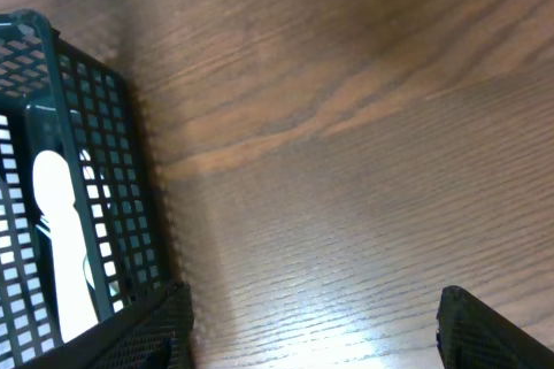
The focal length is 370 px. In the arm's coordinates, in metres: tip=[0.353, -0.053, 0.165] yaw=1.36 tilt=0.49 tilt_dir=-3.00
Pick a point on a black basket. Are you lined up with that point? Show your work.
Black basket: at (38, 101)
Going straight down, the gripper lands at: (359, 232)
Error right in the picture ~ -0.266 m
Error up in the picture ~ 0.103 m
Picture right, in the arm's axes = (cos(yaw), sin(yaw)) = (cos(1.36), sin(1.36)) = (0.209, 0.978)
Picture up, in the arm's axes = (-sin(yaw), cos(yaw)) = (-0.978, 0.209)
Move = error right * picture right + error up * picture up = -0.266 * (0.209, 0.978) + 0.103 * (-0.978, 0.209) = (-0.156, -0.239) m
New position = tip + move = (0.353, -0.053) + (-0.156, -0.239) = (0.197, -0.292) m
Distance to move = sqrt((-0.156)**2 + (-0.239)**2) = 0.285 m
Lined up (within 0.02 m)? 0.285 >= 0.02, so no
